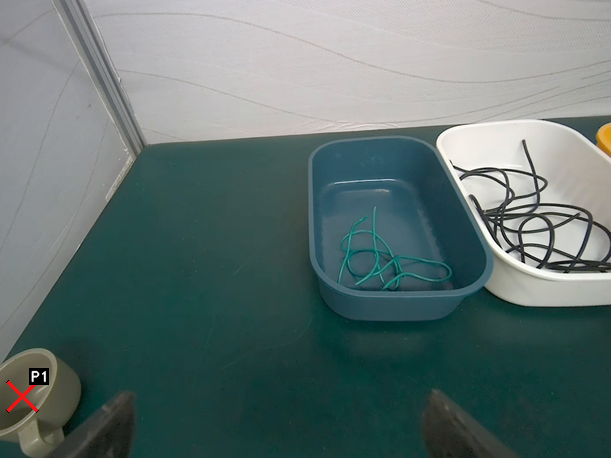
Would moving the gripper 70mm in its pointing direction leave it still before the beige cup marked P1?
yes
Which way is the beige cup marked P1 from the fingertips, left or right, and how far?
237mm to the left
